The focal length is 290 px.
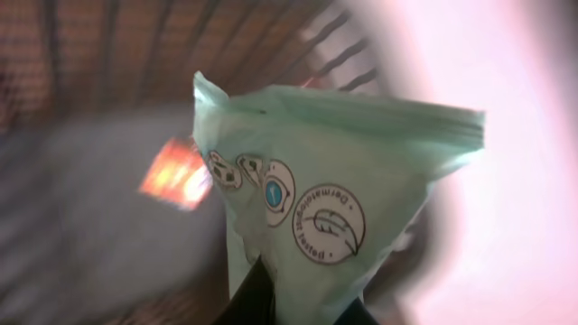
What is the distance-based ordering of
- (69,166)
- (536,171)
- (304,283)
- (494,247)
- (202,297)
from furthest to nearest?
(494,247), (536,171), (202,297), (69,166), (304,283)

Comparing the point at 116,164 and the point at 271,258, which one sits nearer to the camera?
the point at 271,258

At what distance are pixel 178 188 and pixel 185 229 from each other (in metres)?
0.054

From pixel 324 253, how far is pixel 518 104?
18.89 inches

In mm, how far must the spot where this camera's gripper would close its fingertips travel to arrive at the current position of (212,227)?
316

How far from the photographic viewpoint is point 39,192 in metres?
0.301

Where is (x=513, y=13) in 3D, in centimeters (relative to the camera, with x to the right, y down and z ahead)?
(29.6, -19.9, 38.6)

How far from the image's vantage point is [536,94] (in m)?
0.396

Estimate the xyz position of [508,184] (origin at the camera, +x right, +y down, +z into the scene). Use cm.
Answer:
(33.8, 3.3, 45.1)

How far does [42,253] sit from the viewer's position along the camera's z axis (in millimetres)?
294

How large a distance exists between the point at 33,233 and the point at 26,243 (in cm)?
1.0

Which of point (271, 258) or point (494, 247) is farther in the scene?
point (494, 247)

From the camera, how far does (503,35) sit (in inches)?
15.82

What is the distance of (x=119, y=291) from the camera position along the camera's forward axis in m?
0.322

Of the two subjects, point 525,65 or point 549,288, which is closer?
point 525,65

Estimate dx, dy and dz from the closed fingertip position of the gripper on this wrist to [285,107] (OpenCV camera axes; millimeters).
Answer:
(-1, -52, 3)

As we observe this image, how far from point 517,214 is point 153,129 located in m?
0.547

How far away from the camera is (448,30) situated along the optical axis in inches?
17.49

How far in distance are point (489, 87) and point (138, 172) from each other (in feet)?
1.651

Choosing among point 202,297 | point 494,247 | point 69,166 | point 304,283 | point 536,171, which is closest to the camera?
point 304,283

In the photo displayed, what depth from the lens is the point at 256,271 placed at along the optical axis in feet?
0.253

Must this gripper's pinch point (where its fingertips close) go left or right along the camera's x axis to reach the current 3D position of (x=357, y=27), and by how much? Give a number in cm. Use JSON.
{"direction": "right", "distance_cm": 9.9}

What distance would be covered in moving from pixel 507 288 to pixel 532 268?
0.182 feet

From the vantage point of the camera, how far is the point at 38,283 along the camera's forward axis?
288 millimetres

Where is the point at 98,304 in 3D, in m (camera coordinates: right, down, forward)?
(-0.206, 0.151, 0.310)

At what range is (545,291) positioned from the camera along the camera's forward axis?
44.6cm

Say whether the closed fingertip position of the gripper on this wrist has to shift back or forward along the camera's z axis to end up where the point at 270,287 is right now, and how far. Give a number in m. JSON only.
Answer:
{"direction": "back", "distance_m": 0.022}
